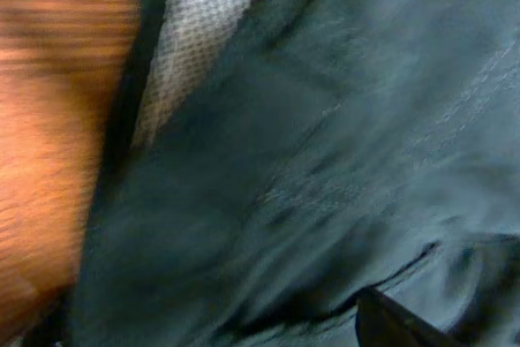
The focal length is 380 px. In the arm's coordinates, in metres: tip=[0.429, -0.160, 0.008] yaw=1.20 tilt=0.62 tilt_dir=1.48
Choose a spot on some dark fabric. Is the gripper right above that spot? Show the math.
Dark fabric: at (370, 149)
Spot straight below the gripper: (176, 270)
Gap right in the image ≈ 0.091 m
Gap up in the image ≈ 0.026 m
Image right, in the arm's axes = (cos(yaw), sin(yaw)) = (cos(1.20), sin(1.20)) = (0.362, 0.932)
Image up, in the arm's axes = (-sin(yaw), cos(yaw)) = (-0.932, 0.362)
Move = gap right * image right + gap up * image up = 0.091 * (0.362, 0.932) + 0.026 * (-0.932, 0.362) = (0.009, 0.094) m
Goal = tip + move = (0.429, -0.160) + (0.009, 0.094) = (0.438, -0.066) m
Distance to move = sqrt(0.009^2 + 0.094^2) = 0.094 m
Lined up (within 0.02 m)? 0.094 >= 0.02, so no
